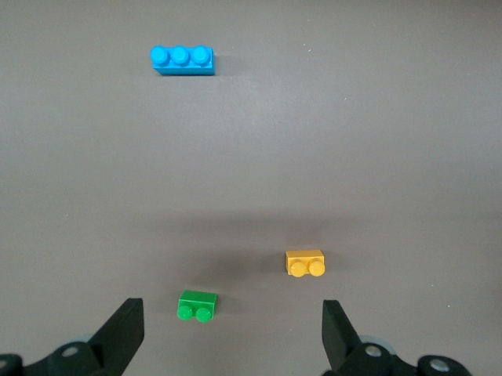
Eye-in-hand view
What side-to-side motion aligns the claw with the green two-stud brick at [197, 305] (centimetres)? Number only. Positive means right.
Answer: -8.8
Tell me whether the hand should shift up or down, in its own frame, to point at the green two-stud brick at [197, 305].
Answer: down
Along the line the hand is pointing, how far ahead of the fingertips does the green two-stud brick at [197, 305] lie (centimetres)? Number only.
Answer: 34.9
